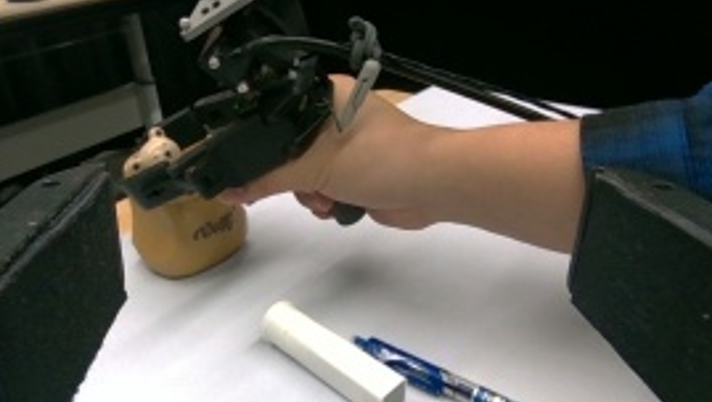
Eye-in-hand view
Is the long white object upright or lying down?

Lying down

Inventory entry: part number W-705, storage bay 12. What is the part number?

The part number is W-705.

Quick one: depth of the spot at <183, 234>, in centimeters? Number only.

38.5

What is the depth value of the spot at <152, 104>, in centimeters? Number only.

184.7

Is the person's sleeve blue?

Yes, the sleeve is blue.

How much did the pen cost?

I can't tell the pen's price from the photo.

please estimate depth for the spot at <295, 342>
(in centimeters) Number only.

31.3

